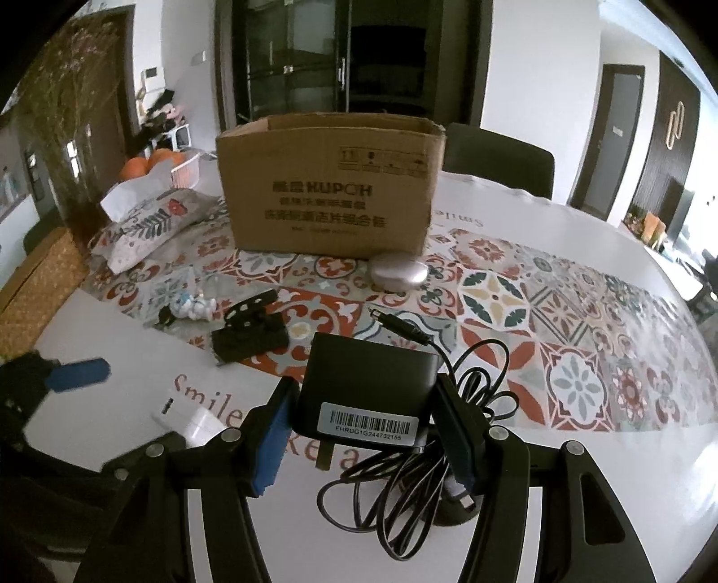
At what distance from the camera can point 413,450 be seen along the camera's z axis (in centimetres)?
9.5

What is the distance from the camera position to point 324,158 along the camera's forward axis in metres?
0.233

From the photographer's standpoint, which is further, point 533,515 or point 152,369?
point 152,369

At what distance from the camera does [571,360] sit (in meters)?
0.223

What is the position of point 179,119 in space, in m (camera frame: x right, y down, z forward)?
(-1.274, -1.315, 1.251)

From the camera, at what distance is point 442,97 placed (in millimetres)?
1179

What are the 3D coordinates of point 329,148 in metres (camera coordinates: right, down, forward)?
(-0.032, -0.149, 0.225)

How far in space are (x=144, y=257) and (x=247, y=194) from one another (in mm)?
211

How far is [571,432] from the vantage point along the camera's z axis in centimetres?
17.0

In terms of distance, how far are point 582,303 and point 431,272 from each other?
0.217 m

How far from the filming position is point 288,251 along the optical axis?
1.059 feet

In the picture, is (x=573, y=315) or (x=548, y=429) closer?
(x=548, y=429)

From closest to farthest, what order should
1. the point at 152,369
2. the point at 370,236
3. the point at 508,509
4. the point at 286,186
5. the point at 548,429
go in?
1. the point at 508,509
2. the point at 548,429
3. the point at 152,369
4. the point at 286,186
5. the point at 370,236

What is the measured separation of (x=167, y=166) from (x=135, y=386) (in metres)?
0.344

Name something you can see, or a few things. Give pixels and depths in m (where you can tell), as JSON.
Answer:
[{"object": "black power adapter", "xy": [368, 390], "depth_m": 0.099}, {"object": "woven box", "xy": [35, 278]}, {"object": "dark chair", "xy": [498, 162], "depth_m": 0.663}, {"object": "open cardboard box", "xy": [330, 192], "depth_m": 0.259}]

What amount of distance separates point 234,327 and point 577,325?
0.362 metres

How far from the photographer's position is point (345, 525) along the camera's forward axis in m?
0.135

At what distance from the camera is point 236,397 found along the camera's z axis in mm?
194
